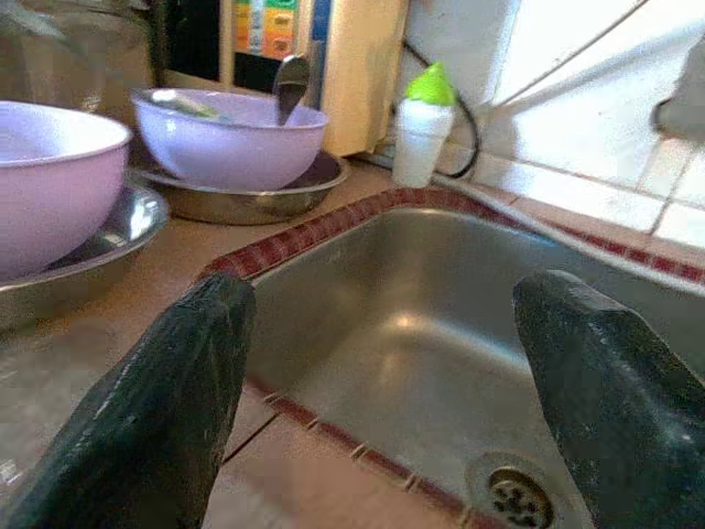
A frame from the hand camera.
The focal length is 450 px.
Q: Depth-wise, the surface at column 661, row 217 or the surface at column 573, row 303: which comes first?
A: The surface at column 573, row 303
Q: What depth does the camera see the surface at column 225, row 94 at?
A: 39.5 cm
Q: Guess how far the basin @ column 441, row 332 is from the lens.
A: 46.8 cm
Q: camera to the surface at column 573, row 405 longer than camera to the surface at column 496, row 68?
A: No
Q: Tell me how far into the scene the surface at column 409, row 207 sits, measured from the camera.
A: 43.3 cm
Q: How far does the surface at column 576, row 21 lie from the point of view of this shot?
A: 42.1 cm
